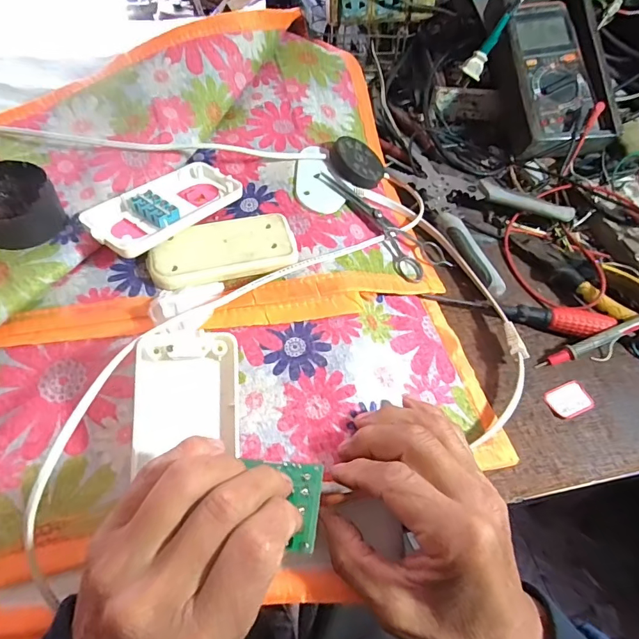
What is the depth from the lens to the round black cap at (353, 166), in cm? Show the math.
Edge pixels: (333, 142), (378, 184)
True size across the view: about 6.2 cm
Apparent size = sqrt((378 - 333)^2 + (184 - 142)^2) = 62 px
Focal length: about 430 px
Depth = focal length * true size / apparent size = 430 * 6.2 / 62 = 43.0 cm
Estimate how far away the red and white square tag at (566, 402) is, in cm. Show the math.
Edge pixels: (550, 410), (586, 392)
True size across the view: about 3.2 cm
Apparent size = sqrt((586 - 550)^2 + (410 - 392)^2) = 40 px
Depth = focal length * true size / apparent size = 430 * 3.2 / 40 = 34.4 cm
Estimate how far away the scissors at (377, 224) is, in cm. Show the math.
Edge pixels: (323, 171), (418, 282)
True size across the view: about 13.8 cm
Apparent size = sqrt((418 - 323)^2 + (282 - 171)^2) = 146 px
Depth = focal length * true size / apparent size = 430 * 13.8 / 146 = 40.6 cm
